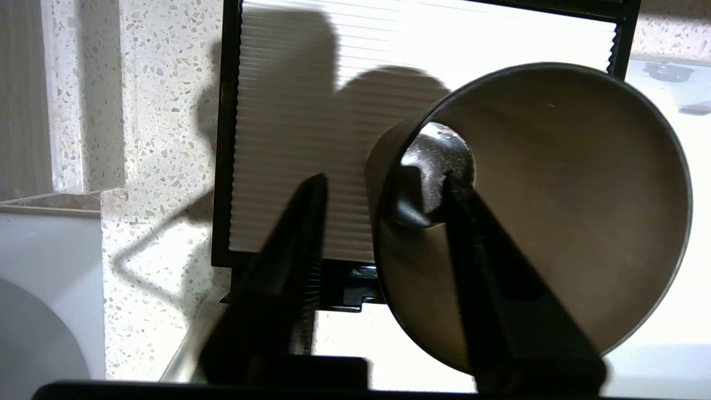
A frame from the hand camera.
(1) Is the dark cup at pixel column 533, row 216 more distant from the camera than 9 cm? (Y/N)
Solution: Y
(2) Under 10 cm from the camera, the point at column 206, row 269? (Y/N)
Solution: N
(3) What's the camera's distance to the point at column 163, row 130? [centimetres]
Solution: approximately 25.0 cm
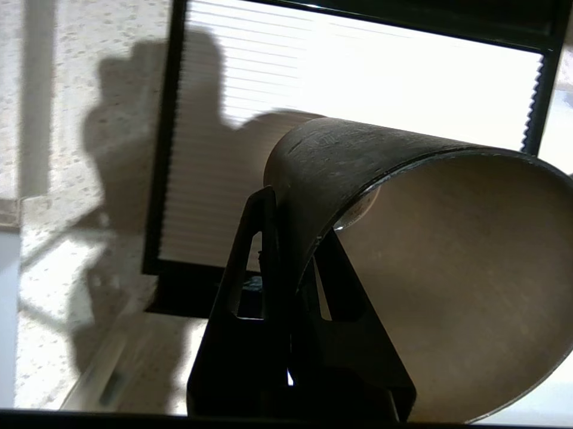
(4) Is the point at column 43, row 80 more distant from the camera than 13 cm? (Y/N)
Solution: Y
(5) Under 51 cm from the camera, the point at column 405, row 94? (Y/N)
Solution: Y
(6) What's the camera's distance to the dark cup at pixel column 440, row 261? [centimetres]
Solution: approximately 16.0 cm
